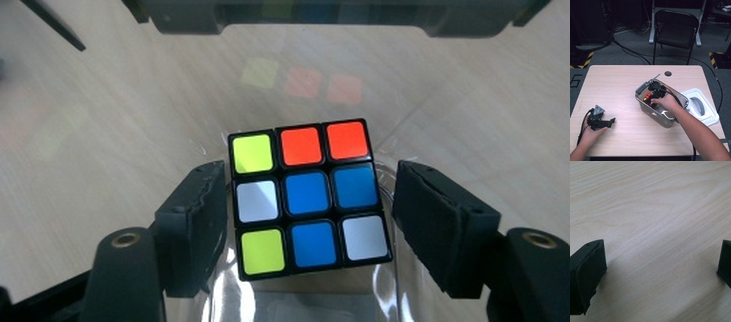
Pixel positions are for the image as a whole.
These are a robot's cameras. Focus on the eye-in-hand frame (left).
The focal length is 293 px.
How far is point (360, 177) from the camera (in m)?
0.104
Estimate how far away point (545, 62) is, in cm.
18.6
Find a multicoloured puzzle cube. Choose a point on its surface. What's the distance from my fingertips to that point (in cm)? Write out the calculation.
Where the fingertips would meet: pixel (307, 177), depth: about 11.2 cm
Multicoloured puzzle cube: pixel (307, 197), depth: about 10.8 cm
Forward = object depth - fingertip depth = 10.8 - 11.2 = -0.4 cm
Right of the fingertips: about 0.0 cm
Down from the fingertips: about 0.7 cm
Total distance = sqrt(forward^2 + right^2 + down^2) = sqrt((-0.4)^2 + 0.0^2 + 0.7^2) = 0.8 cm
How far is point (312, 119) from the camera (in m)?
0.182
